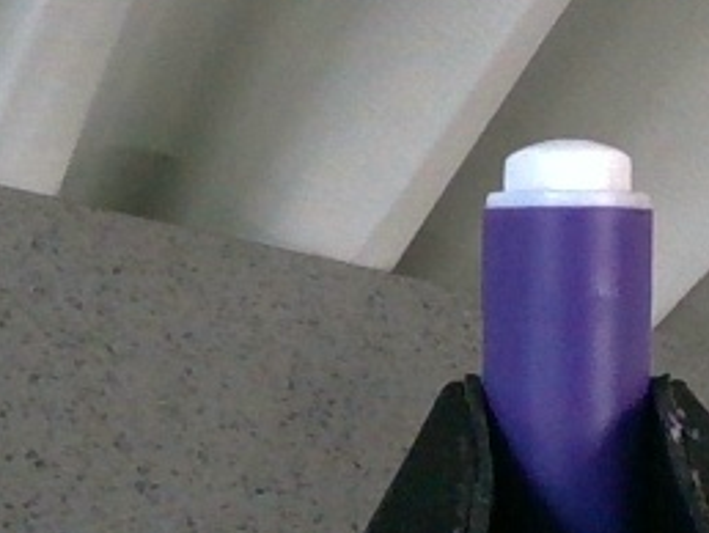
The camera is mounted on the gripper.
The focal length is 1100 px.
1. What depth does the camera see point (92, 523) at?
30 centimetres.
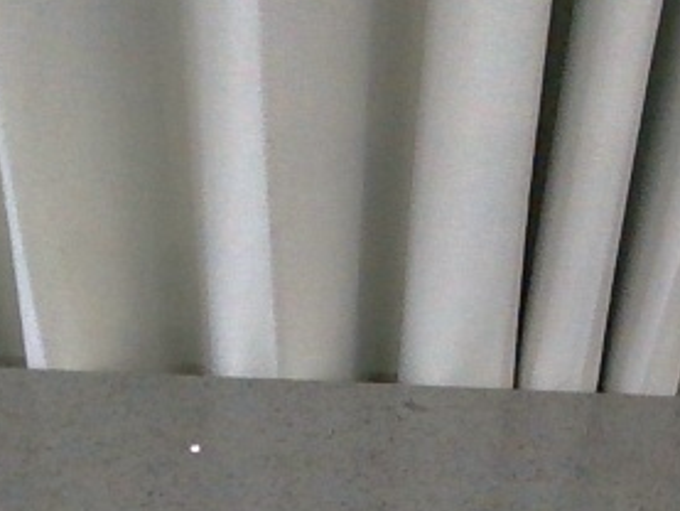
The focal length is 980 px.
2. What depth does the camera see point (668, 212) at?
60 centimetres.
